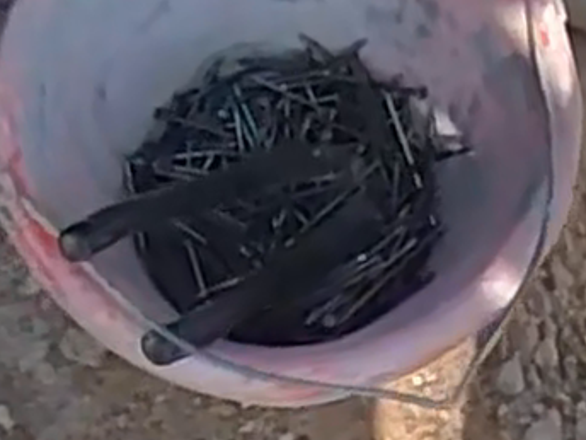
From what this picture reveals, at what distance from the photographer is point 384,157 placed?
63.7 cm

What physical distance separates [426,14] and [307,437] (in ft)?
0.733

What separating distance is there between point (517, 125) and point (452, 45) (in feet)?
0.208

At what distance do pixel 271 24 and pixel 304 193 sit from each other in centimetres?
9.0

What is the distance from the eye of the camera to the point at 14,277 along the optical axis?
64.2 centimetres

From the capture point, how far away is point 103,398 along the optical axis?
2.096 ft

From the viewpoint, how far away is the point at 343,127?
64.6 cm

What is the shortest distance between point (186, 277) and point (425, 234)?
122 millimetres

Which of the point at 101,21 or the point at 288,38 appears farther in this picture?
the point at 288,38

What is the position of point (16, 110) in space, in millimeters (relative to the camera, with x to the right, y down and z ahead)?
(-115, -46, 520)

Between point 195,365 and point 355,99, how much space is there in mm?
214

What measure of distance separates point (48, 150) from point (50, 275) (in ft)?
0.224

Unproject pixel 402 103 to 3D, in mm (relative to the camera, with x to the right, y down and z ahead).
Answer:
(57, -60, 644)

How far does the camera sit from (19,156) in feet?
1.681

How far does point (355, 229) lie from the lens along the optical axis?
624 millimetres

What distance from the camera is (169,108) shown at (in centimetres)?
67.1

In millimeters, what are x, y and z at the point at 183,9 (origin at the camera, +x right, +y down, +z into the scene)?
(-55, -106, 627)

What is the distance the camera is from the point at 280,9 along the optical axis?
0.639 metres

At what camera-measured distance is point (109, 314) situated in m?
0.489

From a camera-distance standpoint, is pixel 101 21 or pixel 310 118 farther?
pixel 310 118
